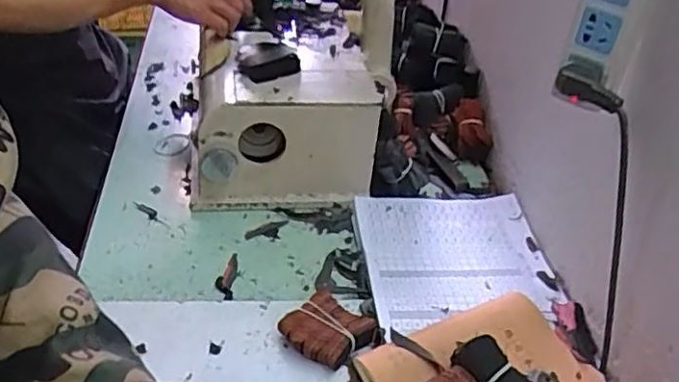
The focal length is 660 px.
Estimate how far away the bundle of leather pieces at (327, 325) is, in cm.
67.6
